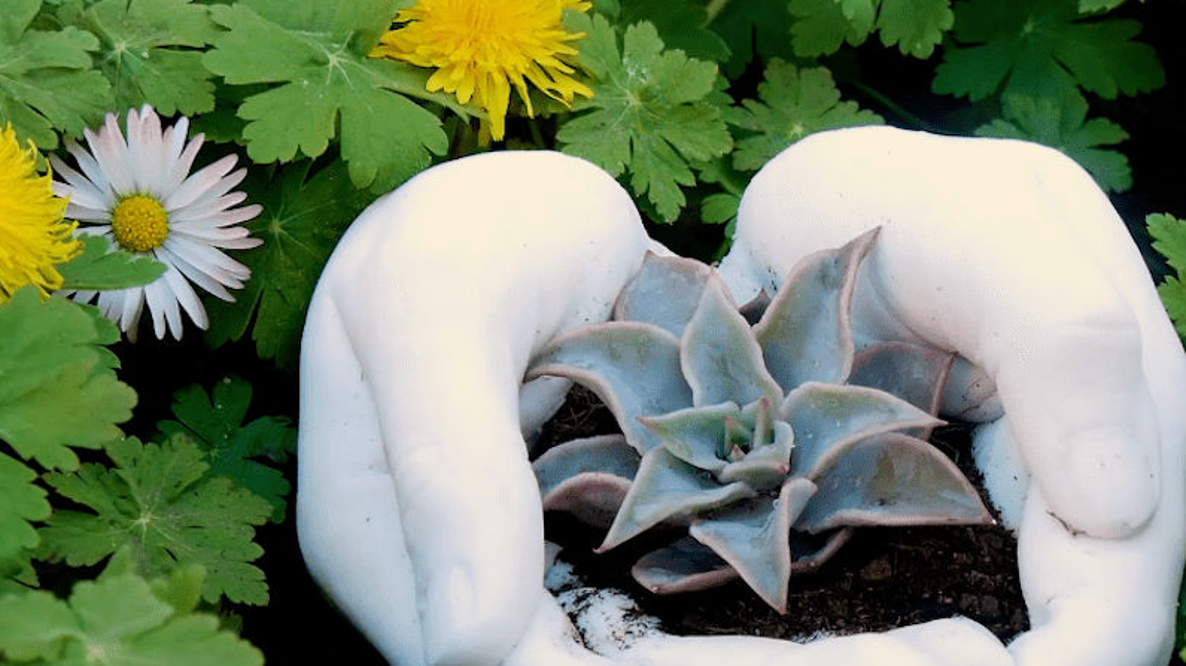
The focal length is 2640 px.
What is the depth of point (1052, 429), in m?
0.358
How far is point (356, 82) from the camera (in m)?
0.405
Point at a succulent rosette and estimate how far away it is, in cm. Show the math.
Position in the image: (751, 425)
Opposite edges: (529, 374), (954, 464)
Span in pixels = √((954 − 529)² + (464 − 374)²) = 434 px
Physical span ≈ 6.1 cm
Depth = focal length × physical span ÷ span in pixels = 2640 × 6.1 ÷ 434 = 37.1 cm
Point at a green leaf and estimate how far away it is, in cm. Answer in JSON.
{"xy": [111, 657], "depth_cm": 31.4}
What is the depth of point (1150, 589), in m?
0.359
